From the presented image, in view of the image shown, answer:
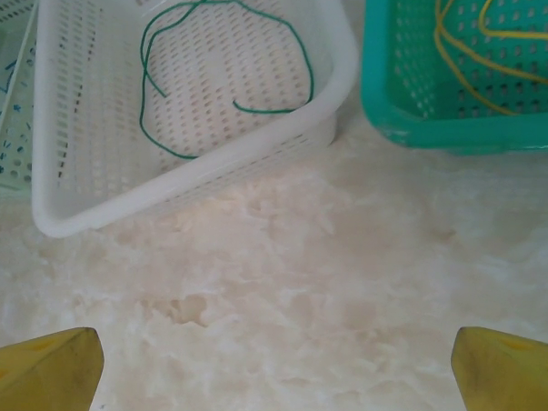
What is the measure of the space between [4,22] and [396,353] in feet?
2.46

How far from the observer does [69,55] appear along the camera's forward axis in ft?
1.15

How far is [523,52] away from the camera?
249 millimetres

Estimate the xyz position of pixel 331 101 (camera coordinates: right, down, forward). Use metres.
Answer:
(0.030, -0.055, 0.189)

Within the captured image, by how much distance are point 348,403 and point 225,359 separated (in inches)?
4.03

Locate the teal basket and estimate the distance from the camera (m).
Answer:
(457,134), 0.158 m

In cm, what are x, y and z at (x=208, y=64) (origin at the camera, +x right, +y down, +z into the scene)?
(-6.9, -14.9, 37.9)

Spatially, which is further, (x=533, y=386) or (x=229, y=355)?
(x=229, y=355)

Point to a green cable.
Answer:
(261, 110)

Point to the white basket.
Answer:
[166, 183]

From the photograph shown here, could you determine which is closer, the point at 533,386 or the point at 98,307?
the point at 533,386

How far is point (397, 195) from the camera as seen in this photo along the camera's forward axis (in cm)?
26.6

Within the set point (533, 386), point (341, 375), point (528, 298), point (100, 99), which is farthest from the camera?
point (100, 99)

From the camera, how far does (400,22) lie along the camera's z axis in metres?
0.20

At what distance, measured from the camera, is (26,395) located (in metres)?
0.07

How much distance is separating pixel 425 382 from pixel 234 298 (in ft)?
0.51

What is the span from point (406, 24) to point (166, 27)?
299mm

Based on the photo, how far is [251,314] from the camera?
0.29m

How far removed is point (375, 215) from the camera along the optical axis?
26.9cm

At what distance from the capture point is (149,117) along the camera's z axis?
394mm
